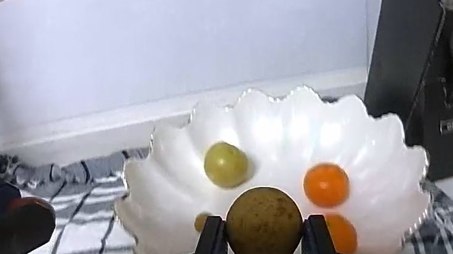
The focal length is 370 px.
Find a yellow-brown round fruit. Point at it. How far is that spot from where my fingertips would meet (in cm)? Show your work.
Where the fingertips would meet: pixel (267, 228), depth ≈ 12.9 cm
Yellow-brown round fruit: pixel (263, 221), depth ≈ 11.4 cm
Forward = object depth - fingertip depth = 11.4 - 12.9 = -1.5 cm
Right of the fingertips ≈ -0.1 cm
Down from the fingertips ≈ -0.7 cm
Distance = sqrt(forward^2 + right^2 + down^2) = sqrt((-1.5)^2 + (-0.1)^2 + (-0.7)^2) = 1.7 cm
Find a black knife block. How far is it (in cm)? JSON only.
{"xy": [411, 63], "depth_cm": 33.4}
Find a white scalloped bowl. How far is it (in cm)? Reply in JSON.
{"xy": [296, 131], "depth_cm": 43.3}
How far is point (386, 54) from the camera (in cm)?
38.6
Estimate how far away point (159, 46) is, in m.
0.445
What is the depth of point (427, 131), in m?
0.345
